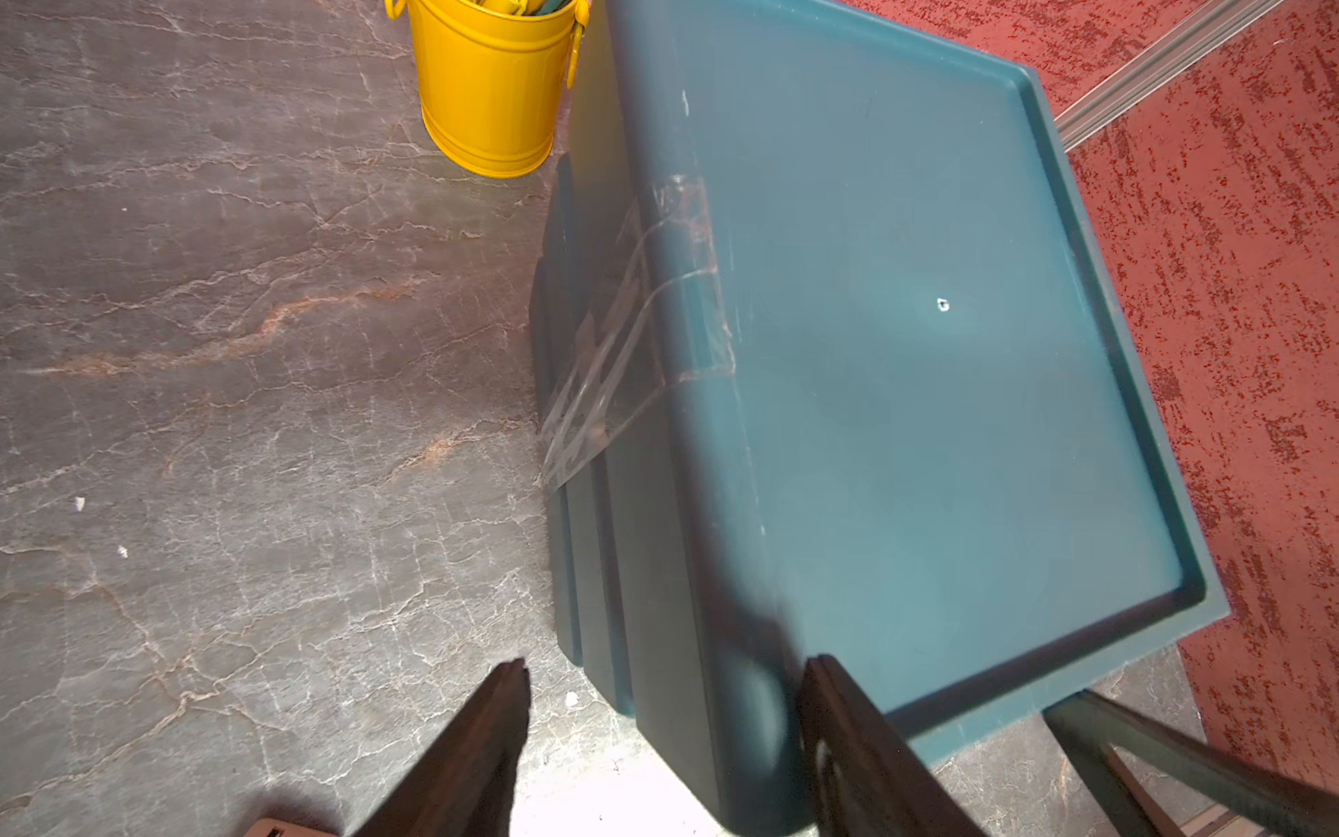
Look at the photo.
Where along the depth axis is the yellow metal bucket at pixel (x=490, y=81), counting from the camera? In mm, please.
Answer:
274 millimeters or so.
